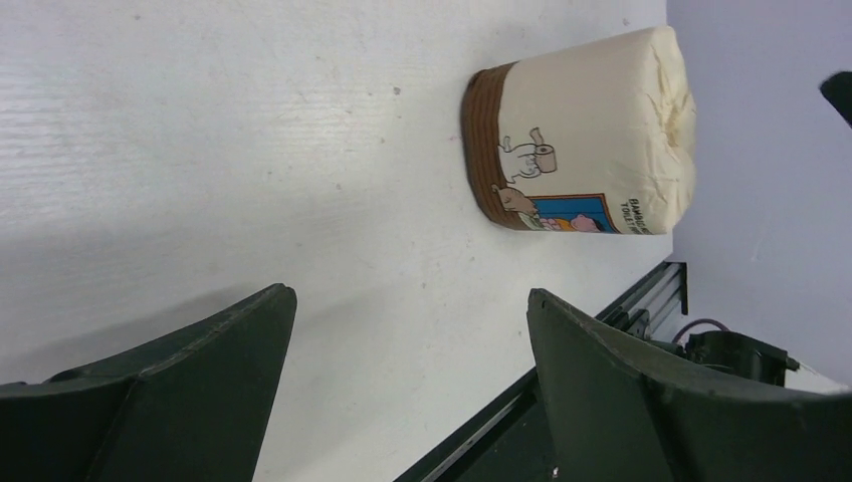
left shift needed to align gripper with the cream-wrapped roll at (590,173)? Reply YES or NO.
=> NO.
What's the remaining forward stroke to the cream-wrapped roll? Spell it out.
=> Ten centimetres.
